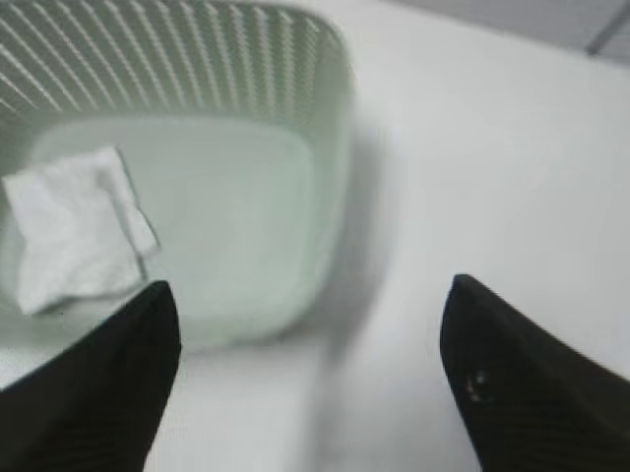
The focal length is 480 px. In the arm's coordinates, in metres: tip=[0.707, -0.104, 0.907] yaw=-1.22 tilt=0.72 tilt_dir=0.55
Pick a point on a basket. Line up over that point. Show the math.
Basket: at (220, 98)
Going straight down, the gripper lands at: (349, 335)
Error right in the picture ≈ -0.066 m
Error up in the picture ≈ 0.125 m
Picture right, in the arm's axes = (cos(yaw), sin(yaw)) = (cos(-1.22), sin(-1.22)) = (0.344, -0.939)
Picture up, in the arm's axes = (-sin(yaw), cos(yaw)) = (0.939, 0.344)
Move = error right · picture right + error up · picture up = -0.066 · (0.344, -0.939) + 0.125 · (0.939, 0.344) = (0.095, 0.105) m
Target = tip + move = (0.707, -0.104) + (0.095, 0.105) = (0.802, 0.001) m
Length of the move = √(0.095² + 0.105²) = 0.142 m
Lined up already (within 0.02 m)? 0.142 ≥ 0.02, so no
